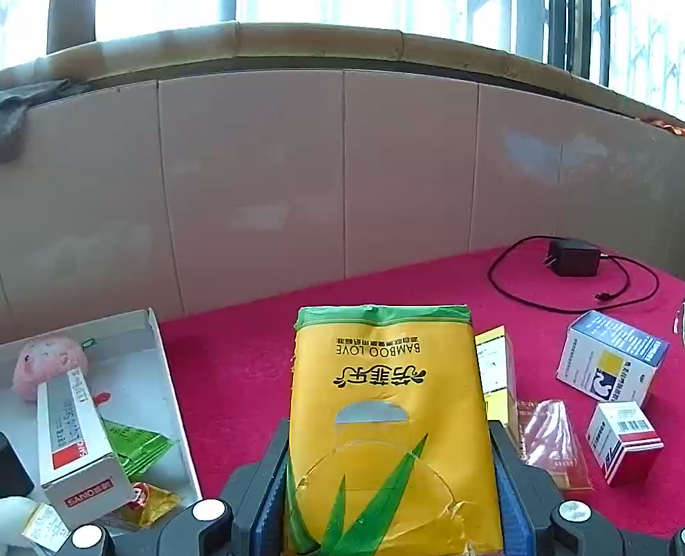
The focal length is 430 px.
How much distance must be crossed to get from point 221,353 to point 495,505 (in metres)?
0.330

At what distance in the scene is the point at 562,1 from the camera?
68.8 centimetres

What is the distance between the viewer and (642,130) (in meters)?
0.728

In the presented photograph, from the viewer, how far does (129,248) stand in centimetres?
39.9

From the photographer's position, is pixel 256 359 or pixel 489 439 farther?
pixel 256 359

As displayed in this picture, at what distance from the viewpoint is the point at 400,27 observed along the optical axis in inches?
26.51

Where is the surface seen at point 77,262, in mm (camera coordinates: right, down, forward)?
(-271, -24, 376)

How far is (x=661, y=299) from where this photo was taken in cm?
45.2

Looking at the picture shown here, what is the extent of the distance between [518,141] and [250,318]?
454 millimetres

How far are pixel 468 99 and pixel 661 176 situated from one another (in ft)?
2.267

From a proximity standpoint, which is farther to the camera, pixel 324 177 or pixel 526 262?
pixel 526 262

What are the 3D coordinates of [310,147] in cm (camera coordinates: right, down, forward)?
(-3.7, -14.3, 45.1)

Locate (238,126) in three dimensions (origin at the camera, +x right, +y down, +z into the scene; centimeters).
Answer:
(-10.8, -15.6, 41.0)

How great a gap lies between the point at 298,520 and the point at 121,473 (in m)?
0.134

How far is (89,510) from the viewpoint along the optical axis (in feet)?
0.503

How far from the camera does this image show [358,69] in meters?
0.444

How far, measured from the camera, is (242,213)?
44.4cm

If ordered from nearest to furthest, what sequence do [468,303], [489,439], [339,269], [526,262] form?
1. [489,439]
2. [468,303]
3. [339,269]
4. [526,262]

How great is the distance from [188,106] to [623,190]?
0.828m

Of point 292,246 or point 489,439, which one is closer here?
point 489,439

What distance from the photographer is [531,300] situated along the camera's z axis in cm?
45.7

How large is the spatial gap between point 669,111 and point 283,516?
1.767 metres

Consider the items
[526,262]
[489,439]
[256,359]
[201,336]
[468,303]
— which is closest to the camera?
[489,439]
